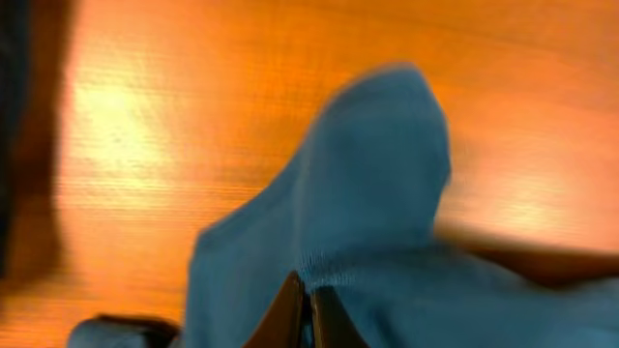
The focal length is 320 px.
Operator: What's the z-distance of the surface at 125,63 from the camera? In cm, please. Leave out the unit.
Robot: 23.0
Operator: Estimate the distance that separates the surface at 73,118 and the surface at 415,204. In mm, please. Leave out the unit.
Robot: 274
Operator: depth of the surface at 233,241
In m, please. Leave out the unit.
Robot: 0.247
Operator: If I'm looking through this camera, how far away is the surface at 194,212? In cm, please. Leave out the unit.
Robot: 24.3
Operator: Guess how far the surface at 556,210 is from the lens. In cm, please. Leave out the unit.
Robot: 28.2
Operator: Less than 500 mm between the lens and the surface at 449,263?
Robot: yes
